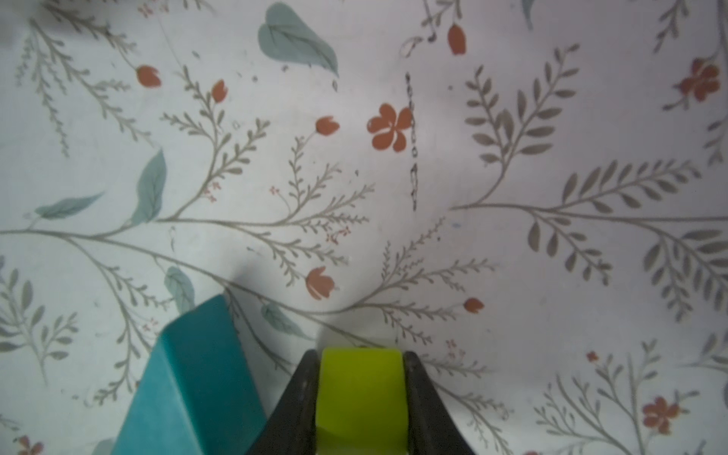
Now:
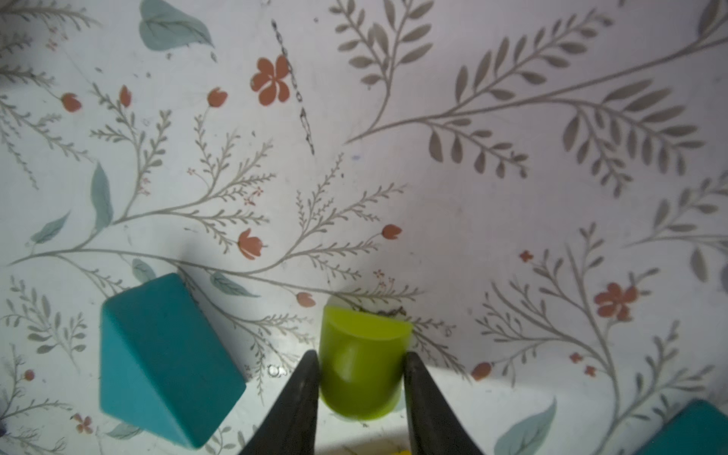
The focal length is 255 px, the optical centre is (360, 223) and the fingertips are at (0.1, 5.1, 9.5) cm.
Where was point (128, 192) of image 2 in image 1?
[189, 192]
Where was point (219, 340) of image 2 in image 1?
[252, 379]
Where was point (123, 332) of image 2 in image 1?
[176, 364]
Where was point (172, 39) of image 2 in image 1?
[293, 54]
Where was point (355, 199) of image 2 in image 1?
[445, 265]
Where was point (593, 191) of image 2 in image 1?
[659, 312]
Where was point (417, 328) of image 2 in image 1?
[476, 405]
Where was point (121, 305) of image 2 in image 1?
[177, 330]
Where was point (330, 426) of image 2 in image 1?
out of view
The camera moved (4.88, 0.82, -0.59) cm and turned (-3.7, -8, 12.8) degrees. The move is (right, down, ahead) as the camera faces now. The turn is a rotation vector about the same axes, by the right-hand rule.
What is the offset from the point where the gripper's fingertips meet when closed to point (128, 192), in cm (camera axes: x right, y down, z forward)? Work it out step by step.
In image 1: (189, 192)
Lens distortion: small
Corrected for the turn = (189, 192) rotated by (3.7, 8, -12.8) degrees = (231, 211)
Disparity in x = 231 - 128 = 103 px
Pixels from centre = 231 - 360 = -129 px
Depth = (focal length * move right - pixels from centre * move ahead) / disparity = (255 * 4.88 - (-129) * (-0.59)) / 103 = (1244.4 - 76.11) / 103 = 1168.29 / 103 = 11.3 cm
Right of the camera = (x - centre x) * depth / focal length = (128 - 360) * 11.3 / 255 = -10.3 cm
Down from the camera = (y - centre y) * depth / focal length = (192 - 223) * 11.3 / 255 = -1.4 cm
From the fingertips = (right, down, depth) - fingertips = (-10.3, -1.4, 11.3) - (0.1, 5.1, 9.5) = (-10.4, -6.5, 1.8) cm
Between the fingers? no
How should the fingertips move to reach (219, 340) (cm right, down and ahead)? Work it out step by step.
In image 1: (252, 379)
Lens distortion: small
Corrected for the turn = (252, 379) rotated by (3.7, 8, -12.8) degrees = (327, 367)
Disparity in x = 327 - 219 = 108 px
Pixels from centre = 327 - 360 = -33 px
Depth = (focal length * move right - pixels from centre * move ahead) / disparity = (255 * 4.88 - (-33) * (-0.59)) / 108 = (1244.4 - 19.47) / 108 = 1224.93 / 108 = 11.3 cm
Right of the camera ~ -6.3 cm
Down from the camera ~ 4.9 cm
From the fingertips = (right, down, depth) - fingertips = (-6.3, 4.9, 11.3) - (0.1, 5.1, 9.5) = (-6.4, -0.2, 1.8) cm
Between the fingers? no
